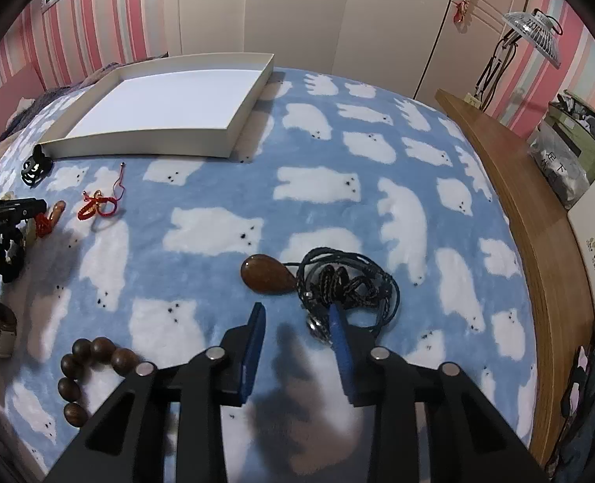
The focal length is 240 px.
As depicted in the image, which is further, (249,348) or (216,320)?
(216,320)

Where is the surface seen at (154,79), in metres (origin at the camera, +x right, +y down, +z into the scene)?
(-0.253, -0.290, 0.300)

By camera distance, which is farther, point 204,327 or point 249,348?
point 204,327

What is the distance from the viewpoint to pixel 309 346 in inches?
5.48

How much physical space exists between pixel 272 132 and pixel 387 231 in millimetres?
155

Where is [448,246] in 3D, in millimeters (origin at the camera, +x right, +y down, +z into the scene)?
(138, 4, 190)

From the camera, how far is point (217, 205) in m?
0.184

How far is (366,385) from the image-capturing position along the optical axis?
0.063 metres

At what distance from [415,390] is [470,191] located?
268mm

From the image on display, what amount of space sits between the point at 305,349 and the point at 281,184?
0.133 metres

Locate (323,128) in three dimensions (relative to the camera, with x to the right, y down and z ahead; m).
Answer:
(0.030, -0.126, 0.248)

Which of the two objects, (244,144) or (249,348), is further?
(244,144)

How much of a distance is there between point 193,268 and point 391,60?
44.14 inches

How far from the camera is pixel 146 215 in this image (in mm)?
171

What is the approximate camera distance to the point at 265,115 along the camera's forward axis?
0.832 ft

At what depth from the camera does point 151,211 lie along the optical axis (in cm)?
17.4

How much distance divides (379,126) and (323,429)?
0.312 m

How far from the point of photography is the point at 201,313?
141 mm

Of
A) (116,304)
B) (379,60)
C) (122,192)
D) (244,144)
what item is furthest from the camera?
(379,60)

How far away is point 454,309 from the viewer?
0.161 metres

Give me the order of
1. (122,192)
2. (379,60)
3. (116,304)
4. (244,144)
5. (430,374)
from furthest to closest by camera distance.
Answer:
(379,60) → (244,144) → (122,192) → (116,304) → (430,374)

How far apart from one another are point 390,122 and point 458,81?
3.247 ft

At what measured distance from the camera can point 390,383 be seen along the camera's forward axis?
0.059 metres
